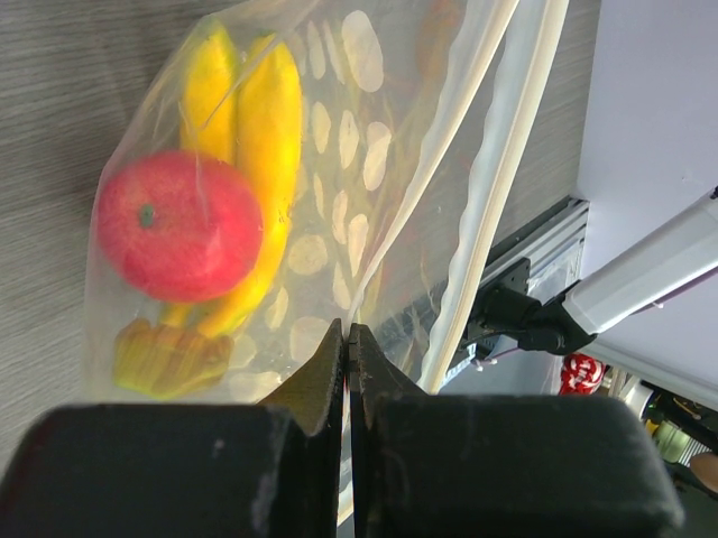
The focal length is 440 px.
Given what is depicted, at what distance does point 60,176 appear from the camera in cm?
24.1

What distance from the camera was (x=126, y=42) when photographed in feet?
0.797

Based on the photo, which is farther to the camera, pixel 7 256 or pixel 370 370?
pixel 7 256

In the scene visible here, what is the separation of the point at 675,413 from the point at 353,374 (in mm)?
1529

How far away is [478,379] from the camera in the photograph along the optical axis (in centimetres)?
68.9

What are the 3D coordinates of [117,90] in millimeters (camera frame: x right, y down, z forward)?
(-138, -103, 247)

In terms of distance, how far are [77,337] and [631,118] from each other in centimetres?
75.3

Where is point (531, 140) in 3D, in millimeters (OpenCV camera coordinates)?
(225, -173, 577)

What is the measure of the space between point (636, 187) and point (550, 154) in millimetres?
190

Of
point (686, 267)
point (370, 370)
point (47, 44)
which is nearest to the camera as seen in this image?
point (370, 370)

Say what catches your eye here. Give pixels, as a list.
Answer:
- red apple (181, 224)
- pale zipper (499, 191)

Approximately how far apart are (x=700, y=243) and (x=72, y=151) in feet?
1.596

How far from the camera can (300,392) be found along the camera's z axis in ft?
0.277

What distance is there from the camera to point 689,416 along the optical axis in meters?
1.231

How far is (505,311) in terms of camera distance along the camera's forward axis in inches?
22.91

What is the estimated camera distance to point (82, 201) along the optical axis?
9.95 inches

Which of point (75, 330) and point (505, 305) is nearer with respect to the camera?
point (75, 330)

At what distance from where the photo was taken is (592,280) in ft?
1.572
